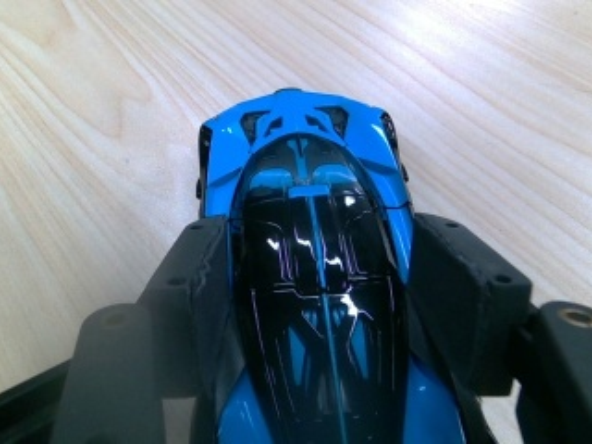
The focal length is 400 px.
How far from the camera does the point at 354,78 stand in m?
0.182

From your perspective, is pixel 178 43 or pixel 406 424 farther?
pixel 178 43

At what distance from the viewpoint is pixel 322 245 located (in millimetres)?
88

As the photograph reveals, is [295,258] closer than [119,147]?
Yes

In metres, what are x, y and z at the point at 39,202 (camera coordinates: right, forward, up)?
(-0.098, 0.151, 0.007)

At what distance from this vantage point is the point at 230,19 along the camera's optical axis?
205 mm

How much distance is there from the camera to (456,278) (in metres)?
0.073

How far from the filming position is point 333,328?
0.086 metres

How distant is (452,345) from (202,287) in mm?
47

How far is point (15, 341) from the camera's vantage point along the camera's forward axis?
0.409ft

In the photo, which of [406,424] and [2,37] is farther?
[2,37]

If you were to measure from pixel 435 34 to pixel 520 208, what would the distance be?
99mm

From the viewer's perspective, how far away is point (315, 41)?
0.195 m

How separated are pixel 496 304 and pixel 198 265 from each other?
5.1 cm

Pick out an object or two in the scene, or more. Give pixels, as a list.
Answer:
- blue toy car [306, 185]

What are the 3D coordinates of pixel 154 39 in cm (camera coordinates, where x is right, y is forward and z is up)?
(-7.1, 19.8, 9.1)

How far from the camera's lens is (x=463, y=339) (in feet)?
0.236

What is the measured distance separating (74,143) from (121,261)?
63mm
